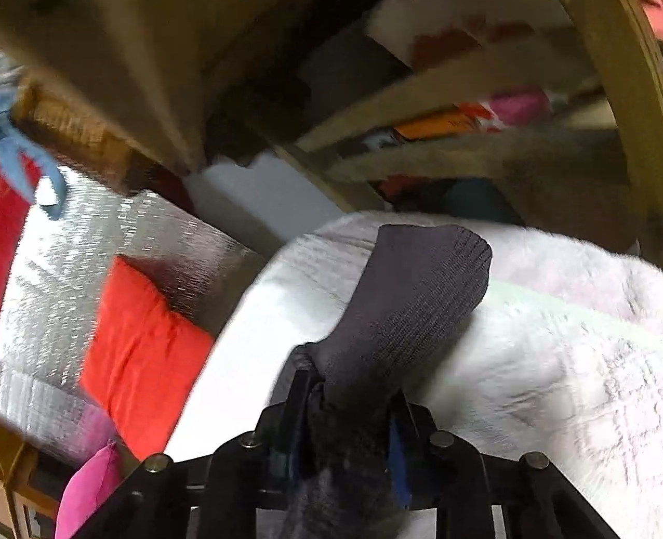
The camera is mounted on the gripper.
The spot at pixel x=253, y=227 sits 79.1 cm from the camera.
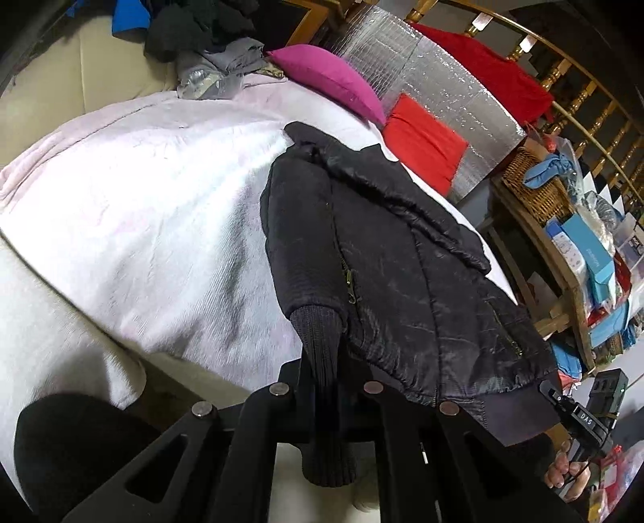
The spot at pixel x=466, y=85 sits 72.1 cm from the camera.
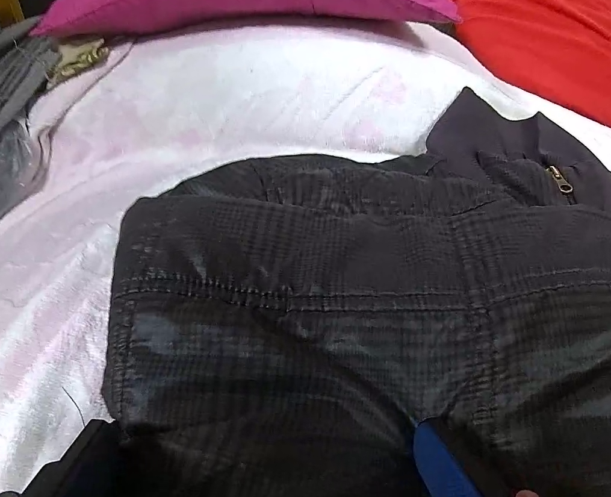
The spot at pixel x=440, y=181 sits 21.1 cm from the camera.
